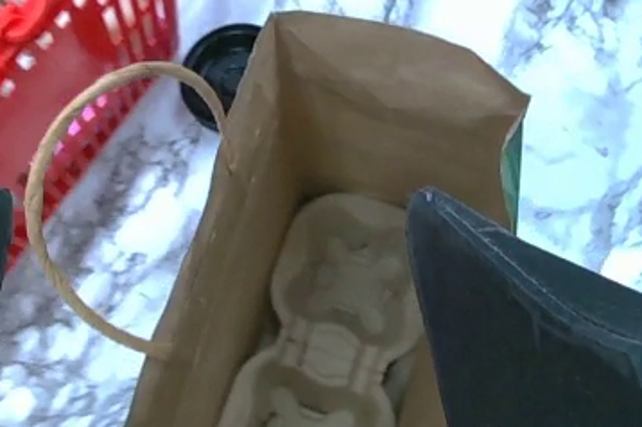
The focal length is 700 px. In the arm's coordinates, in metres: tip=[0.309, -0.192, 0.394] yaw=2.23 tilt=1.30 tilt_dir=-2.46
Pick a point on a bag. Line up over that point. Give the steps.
Bag: at (368, 108)
Going straight down, the gripper lands at: (276, 358)
Offset right in the picture ≈ 0.054 m
Offset up in the picture ≈ 0.095 m
Picture right, in the arm's axes = (cos(yaw), sin(yaw)) = (cos(2.23), sin(2.23)) = (-0.612, 0.790)
Picture up, in the arm's axes = (-sin(yaw), cos(yaw)) = (-0.790, -0.612)
Move = offset right × picture right + offset up × picture up = 0.054 × (-0.612, 0.790) + 0.095 × (-0.790, -0.612) = (-0.108, -0.015) m
Goal = tip + move = (0.309, -0.192) + (-0.108, -0.015) = (0.201, -0.207) m
Distance to move = √((-0.108)² + (-0.015)²) = 0.109 m
Lined up before moving (within 0.02 m)? 0.109 ≥ 0.02, so no
